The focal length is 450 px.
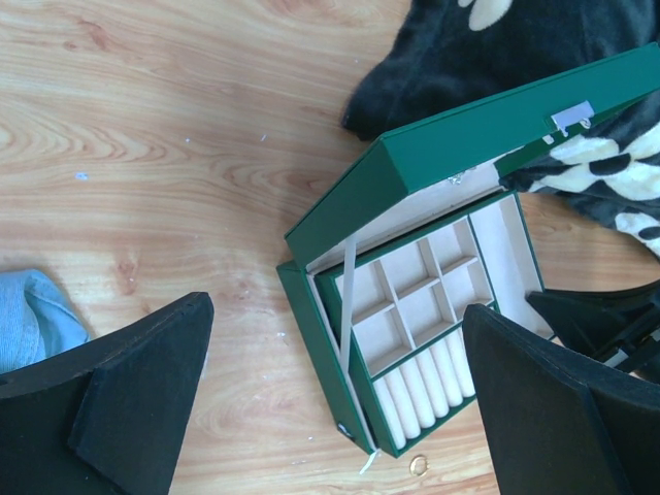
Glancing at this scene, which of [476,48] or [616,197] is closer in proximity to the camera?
[476,48]

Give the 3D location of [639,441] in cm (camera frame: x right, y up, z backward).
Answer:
(4.3, -2.7, -6.0)

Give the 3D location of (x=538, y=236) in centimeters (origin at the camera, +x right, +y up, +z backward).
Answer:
(25.9, 1.3, -54.6)

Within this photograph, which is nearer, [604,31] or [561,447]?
[561,447]

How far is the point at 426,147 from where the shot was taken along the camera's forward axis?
200mm

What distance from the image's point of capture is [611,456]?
67 mm

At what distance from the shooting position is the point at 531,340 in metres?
0.103

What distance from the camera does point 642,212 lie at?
50.0 centimetres

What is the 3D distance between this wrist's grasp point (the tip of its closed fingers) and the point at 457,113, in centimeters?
11.9

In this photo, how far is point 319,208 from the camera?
276 mm

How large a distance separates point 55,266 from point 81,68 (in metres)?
0.148

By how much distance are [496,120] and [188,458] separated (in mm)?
342

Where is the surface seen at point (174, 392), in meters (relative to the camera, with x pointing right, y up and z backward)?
(-0.041, -0.038, -0.117)

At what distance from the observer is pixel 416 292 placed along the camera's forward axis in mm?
390

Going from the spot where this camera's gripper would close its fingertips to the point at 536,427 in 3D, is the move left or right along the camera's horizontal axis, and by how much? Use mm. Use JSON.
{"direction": "right", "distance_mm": 41}

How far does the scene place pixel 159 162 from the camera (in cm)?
35.6

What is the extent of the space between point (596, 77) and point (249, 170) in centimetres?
26.3

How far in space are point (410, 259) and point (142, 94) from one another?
25.9 centimetres

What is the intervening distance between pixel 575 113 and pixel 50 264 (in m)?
0.355

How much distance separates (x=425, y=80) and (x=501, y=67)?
0.218 feet

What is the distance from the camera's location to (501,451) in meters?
0.110

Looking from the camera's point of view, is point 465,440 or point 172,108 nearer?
point 172,108

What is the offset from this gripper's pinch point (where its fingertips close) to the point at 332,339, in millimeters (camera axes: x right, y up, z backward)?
(0, -54, -206)

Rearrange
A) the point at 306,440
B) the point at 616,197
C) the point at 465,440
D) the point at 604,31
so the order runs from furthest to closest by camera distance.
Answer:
the point at 465,440
the point at 616,197
the point at 306,440
the point at 604,31

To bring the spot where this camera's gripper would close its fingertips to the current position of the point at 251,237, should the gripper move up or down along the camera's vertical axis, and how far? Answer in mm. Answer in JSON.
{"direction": "up", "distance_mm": 28}

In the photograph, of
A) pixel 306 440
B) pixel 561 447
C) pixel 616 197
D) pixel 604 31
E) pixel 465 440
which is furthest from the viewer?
pixel 465 440

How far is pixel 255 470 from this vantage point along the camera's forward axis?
1.278 ft
